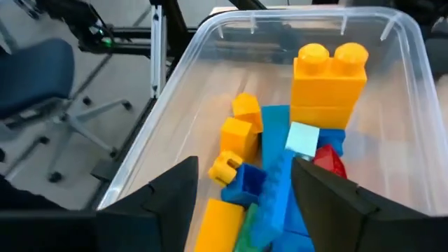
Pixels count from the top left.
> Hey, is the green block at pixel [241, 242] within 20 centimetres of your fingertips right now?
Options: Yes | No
Yes
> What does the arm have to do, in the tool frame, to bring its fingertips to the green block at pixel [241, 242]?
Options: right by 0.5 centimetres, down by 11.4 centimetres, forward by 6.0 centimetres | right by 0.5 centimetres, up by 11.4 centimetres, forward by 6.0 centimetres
right by 0.5 centimetres, down by 11.4 centimetres, forward by 6.0 centimetres
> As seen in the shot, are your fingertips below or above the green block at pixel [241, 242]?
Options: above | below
above
